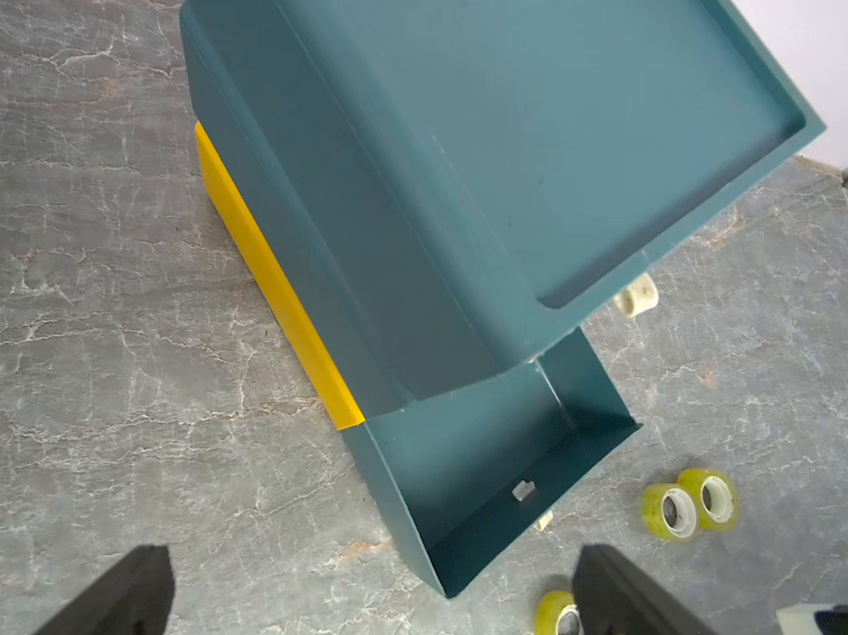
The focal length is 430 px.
Operator: Identify whether the yellow-green tape roll @ column 711, row 488 is left or right of the gripper in the image. Answer in a sentence.
Robot: From the hand's current position, the yellow-green tape roll @ column 711, row 488 is to the right.
Operator: If we only count the gripper's forward direction, how far is the yellow-green tape roll @ column 711, row 488 from the fingertips (meters)? Answer in a sentence.
Robot: The fingertips would draw even with the yellow-green tape roll @ column 711, row 488 after a forward move of 0.217m.
